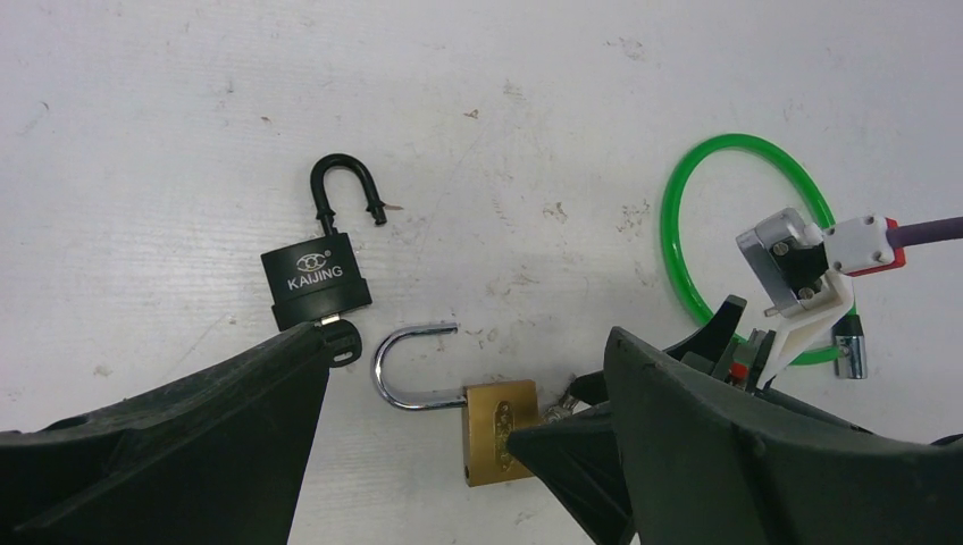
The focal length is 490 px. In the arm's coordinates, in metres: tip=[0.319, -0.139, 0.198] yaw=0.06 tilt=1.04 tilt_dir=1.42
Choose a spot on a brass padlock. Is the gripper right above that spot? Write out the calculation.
Brass padlock: pixel (500, 405)
Spot straight below the gripper: (377, 334)
Offset right in the image ≈ 0.080 m
Offset up in the image ≈ -0.047 m
Image right, in the arm's axes = (cos(yaw), sin(yaw)) = (cos(0.06), sin(0.06)) = (0.998, 0.060)
Image up, in the arm's axes = (-sin(yaw), cos(yaw)) = (-0.060, 0.998)
Move = offset right × image right + offset up × image up = 0.080 × (0.998, 0.060) + (-0.047) × (-0.060, 0.998) = (0.083, -0.042) m
New position = tip + move = (0.319, -0.139) + (0.083, -0.042) = (0.402, -0.181) m
Distance to move = √(0.083² + (-0.042)²) = 0.093 m
Lined up (within 0.02 m)? 0.093 ≥ 0.02, so no
